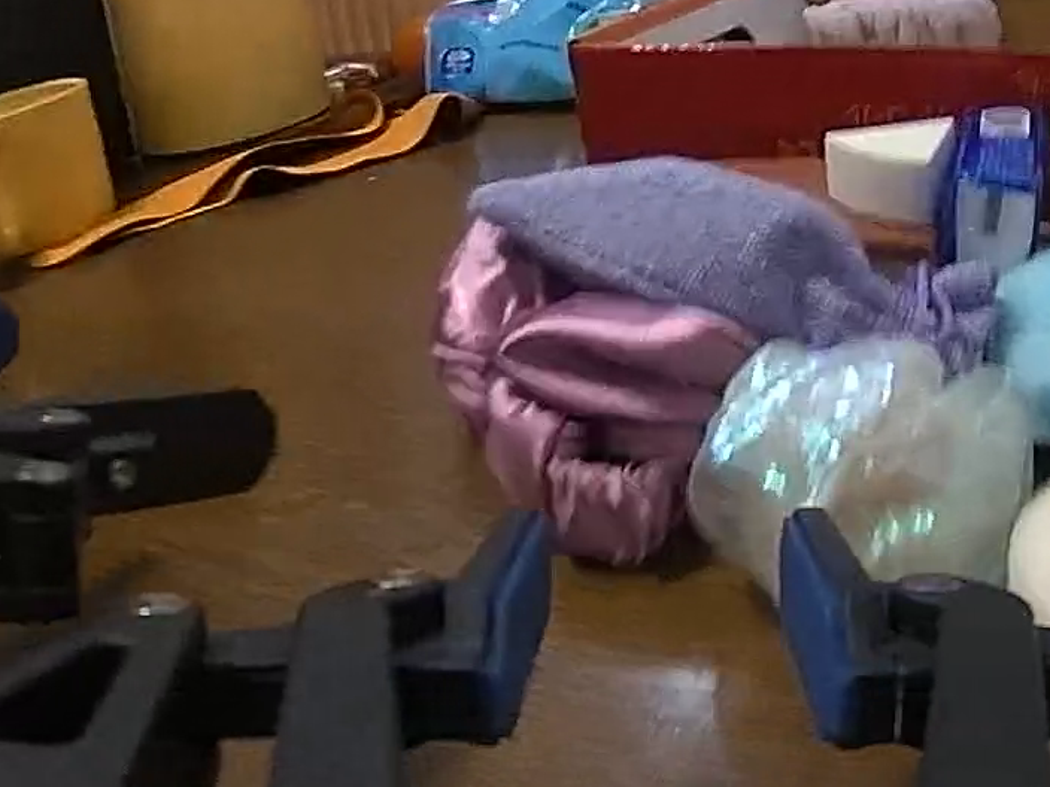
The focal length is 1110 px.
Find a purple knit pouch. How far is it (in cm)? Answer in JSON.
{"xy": [665, 242], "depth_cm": 26.5}
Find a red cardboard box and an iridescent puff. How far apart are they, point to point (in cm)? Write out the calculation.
Red cardboard box: pixel (665, 93), depth: about 42.7 cm
Iridescent puff: pixel (859, 435), depth: about 19.4 cm
Difference across the image: about 10.4 cm
Depth difference = 42.7 - 19.4 = 23.3 cm
Straight-line distance = sqrt(difference across the image^2 + depth difference^2) = sqrt(10.4^2 + 23.3^2) = 25.5 cm
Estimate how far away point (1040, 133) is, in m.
0.340
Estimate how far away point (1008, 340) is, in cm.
25.8
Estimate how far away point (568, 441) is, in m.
0.245
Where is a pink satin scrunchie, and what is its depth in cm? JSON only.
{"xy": [576, 391], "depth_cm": 24.8}
